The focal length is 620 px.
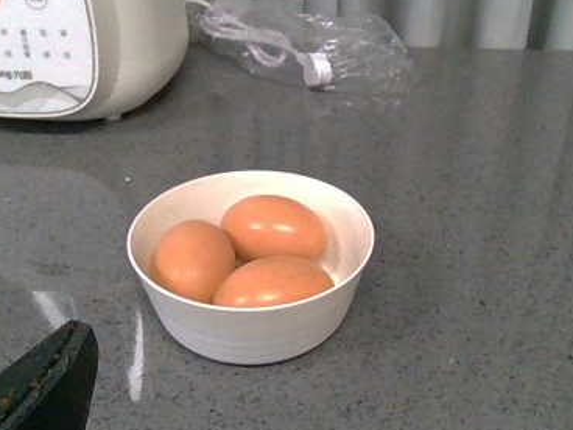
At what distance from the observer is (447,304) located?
1.080ft

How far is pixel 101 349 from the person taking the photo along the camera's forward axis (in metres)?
0.300

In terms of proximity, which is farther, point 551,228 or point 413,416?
point 551,228

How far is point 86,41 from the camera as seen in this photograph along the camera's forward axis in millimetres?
452

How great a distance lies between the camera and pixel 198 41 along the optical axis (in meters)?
0.721

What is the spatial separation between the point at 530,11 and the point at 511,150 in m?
0.305

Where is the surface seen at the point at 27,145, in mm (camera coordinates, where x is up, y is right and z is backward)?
(55, -207, -492)

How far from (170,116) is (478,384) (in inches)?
14.23

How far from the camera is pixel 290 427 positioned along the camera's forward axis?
26.1 centimetres

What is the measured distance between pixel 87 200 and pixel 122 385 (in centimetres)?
17.4

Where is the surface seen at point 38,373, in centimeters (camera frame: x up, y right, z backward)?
(-2.1, -3.4, -8.4)

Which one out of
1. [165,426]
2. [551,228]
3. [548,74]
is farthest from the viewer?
[548,74]

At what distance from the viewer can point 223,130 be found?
1.701 ft

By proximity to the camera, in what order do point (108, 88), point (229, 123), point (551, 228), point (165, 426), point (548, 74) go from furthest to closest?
point (548, 74), point (229, 123), point (108, 88), point (551, 228), point (165, 426)

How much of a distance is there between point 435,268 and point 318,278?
99 millimetres

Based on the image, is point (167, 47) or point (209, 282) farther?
point (167, 47)

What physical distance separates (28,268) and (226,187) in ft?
0.404

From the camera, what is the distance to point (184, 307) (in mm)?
267

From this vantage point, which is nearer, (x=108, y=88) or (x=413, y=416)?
(x=413, y=416)

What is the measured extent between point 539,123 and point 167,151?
12.56 inches

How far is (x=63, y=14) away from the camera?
17.37 inches

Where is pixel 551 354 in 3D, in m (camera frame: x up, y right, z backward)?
(-0.067, 0.127, -0.298)

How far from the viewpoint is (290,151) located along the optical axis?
1.591ft
